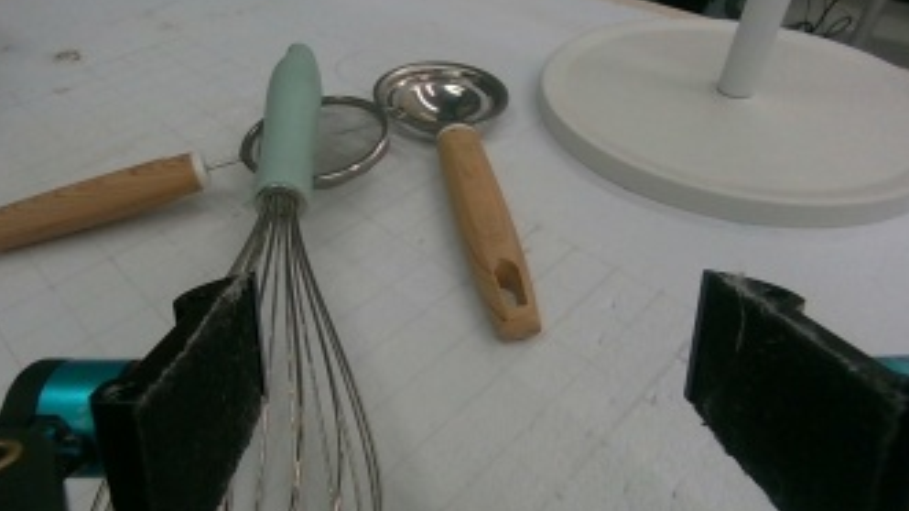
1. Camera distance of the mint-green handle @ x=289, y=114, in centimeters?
Estimated at 24.2 centimeters.
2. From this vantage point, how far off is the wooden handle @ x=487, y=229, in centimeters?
22.9 centimeters.
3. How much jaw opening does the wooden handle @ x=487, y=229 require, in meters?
Around 0.020 meters across.
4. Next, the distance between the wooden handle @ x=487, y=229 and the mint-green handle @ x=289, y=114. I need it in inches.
I'd say 3.7 inches.
